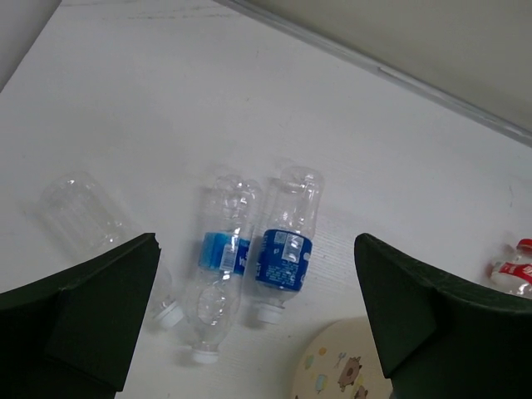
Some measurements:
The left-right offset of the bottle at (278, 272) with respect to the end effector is 1.8 centimetres to the right.
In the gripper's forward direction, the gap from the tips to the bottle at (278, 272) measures 10.5 centimetres.
